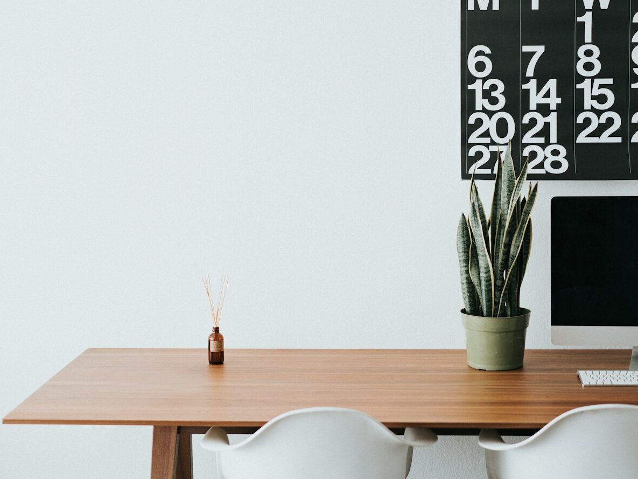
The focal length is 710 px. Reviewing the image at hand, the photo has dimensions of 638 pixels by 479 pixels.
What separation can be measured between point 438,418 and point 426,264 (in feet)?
2.71

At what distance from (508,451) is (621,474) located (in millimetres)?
244

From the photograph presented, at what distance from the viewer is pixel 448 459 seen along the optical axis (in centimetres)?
239

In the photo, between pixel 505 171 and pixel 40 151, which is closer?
pixel 505 171

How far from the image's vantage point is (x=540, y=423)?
1.55m

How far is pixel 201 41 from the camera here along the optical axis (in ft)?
7.68

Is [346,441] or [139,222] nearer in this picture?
[346,441]

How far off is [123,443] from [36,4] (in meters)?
1.50

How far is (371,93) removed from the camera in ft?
7.56

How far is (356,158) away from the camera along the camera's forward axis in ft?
7.64

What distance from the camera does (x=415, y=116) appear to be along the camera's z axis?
230 centimetres

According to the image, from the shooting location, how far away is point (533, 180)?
2.24m

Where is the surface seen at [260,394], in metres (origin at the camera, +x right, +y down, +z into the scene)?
(-0.15, 0.39, 1.82)

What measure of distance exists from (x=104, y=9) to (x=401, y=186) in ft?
3.69

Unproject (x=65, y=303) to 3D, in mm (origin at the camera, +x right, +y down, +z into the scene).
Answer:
(-857, 216, 2461)

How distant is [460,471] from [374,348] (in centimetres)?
51

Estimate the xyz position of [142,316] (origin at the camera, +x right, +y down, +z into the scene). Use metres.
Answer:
(-0.59, 0.26, 2.44)

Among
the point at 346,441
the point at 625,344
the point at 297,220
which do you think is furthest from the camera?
the point at 297,220

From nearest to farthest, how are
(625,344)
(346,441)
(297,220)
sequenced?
(346,441), (625,344), (297,220)

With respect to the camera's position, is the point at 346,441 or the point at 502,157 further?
the point at 502,157

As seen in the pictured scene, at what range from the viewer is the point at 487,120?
2.23 meters

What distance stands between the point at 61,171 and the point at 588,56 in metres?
1.75

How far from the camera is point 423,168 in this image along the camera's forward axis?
7.58ft
